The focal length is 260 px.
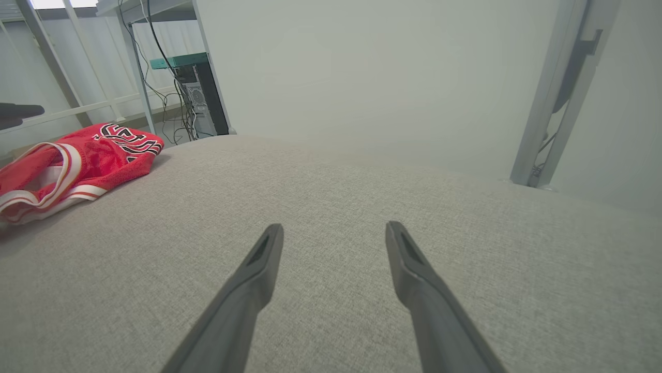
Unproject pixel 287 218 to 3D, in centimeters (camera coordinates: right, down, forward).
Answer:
(-3.7, 1.1, 22.3)

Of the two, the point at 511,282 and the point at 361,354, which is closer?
the point at 361,354

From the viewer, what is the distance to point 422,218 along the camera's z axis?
8.30 inches

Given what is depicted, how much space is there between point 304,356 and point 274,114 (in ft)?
2.721

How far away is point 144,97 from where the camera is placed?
157.1 cm

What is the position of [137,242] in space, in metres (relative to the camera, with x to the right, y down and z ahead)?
(-0.164, 0.032, 0.215)

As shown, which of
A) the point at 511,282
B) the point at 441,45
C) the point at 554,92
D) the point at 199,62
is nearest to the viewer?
the point at 511,282

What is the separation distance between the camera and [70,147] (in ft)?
1.007

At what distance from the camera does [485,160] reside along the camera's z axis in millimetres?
532

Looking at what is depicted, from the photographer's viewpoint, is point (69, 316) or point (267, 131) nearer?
point (69, 316)

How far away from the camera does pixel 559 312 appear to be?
0.130m

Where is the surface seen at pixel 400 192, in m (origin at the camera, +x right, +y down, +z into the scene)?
(0.070, -0.013, 0.252)

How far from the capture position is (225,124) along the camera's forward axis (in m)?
1.719

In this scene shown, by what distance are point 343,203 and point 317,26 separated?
57.0 centimetres

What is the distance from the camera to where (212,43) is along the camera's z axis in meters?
0.855

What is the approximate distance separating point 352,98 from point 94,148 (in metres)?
0.525

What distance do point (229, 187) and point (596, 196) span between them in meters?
0.620

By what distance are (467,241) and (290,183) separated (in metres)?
0.182

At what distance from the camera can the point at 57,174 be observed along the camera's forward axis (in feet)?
0.980

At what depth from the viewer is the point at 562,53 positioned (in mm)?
387

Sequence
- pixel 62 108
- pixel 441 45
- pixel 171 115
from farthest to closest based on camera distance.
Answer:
pixel 171 115, pixel 62 108, pixel 441 45

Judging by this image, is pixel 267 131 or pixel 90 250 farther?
pixel 267 131

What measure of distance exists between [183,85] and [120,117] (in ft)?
3.557
